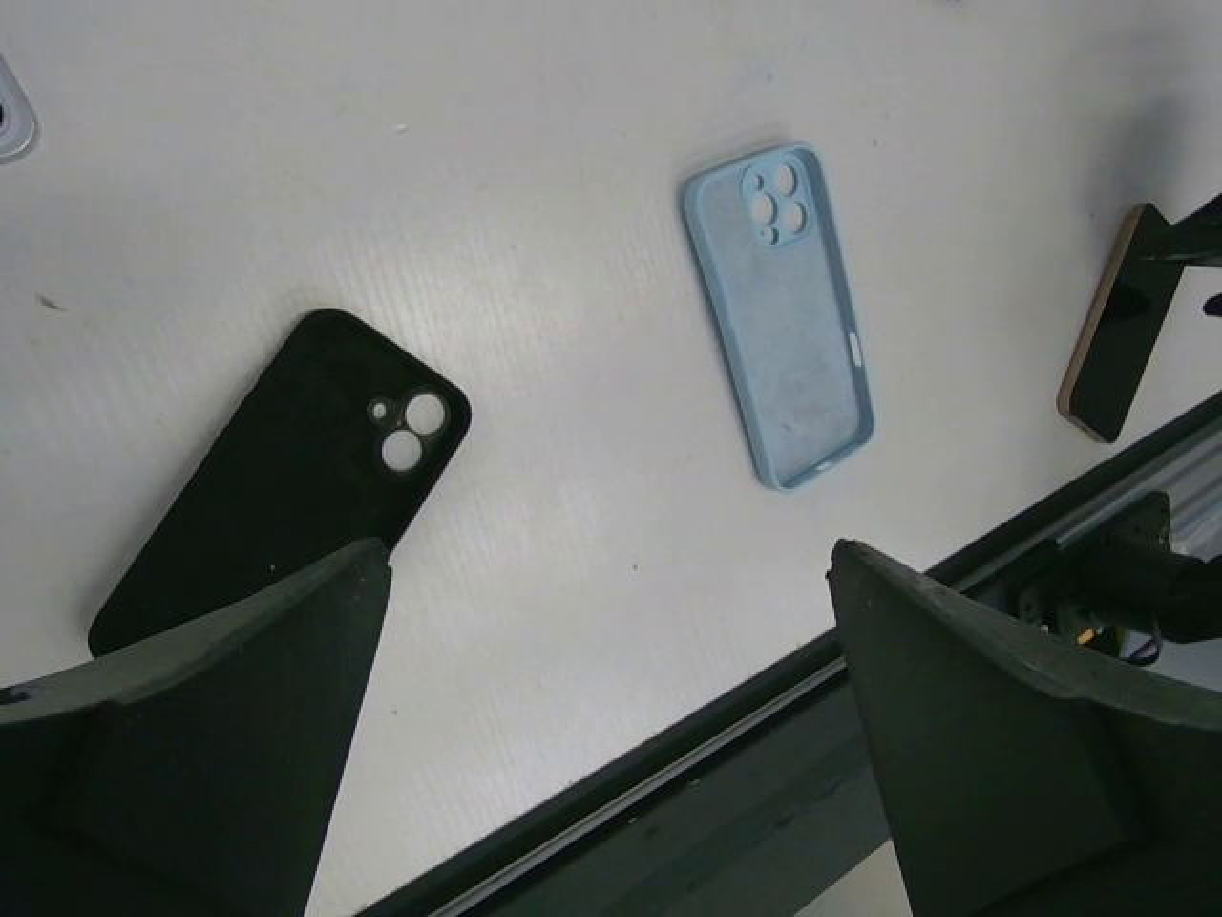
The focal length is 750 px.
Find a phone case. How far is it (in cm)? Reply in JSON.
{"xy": [760, 228], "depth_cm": 37.2}
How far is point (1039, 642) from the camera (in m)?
0.093
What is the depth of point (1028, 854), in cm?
7.9
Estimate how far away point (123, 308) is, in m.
0.250
